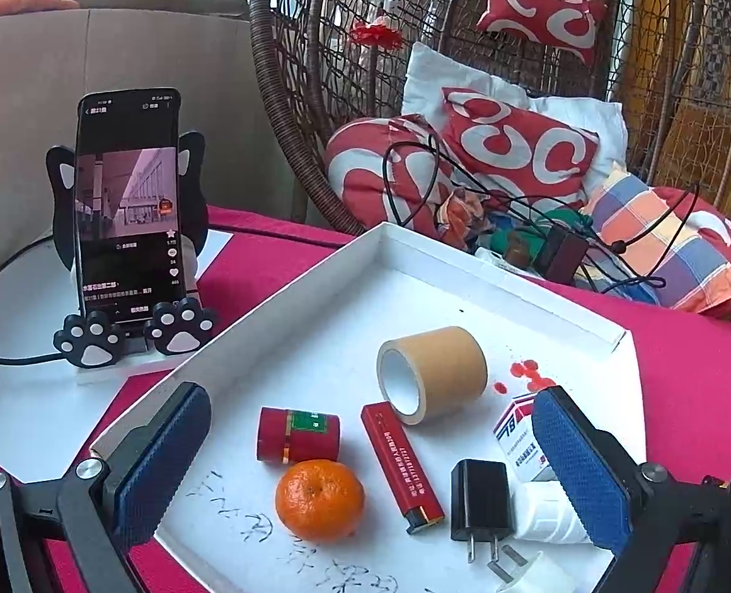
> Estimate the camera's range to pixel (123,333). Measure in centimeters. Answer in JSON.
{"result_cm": 19.9}
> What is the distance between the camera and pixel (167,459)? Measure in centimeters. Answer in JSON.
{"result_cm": 8.0}
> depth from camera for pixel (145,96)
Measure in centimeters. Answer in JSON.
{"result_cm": 20.4}
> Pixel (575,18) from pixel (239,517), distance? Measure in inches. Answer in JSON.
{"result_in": 41.4}
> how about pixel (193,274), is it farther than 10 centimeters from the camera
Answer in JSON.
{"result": true}
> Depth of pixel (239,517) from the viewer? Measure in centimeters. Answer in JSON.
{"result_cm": 16.2}
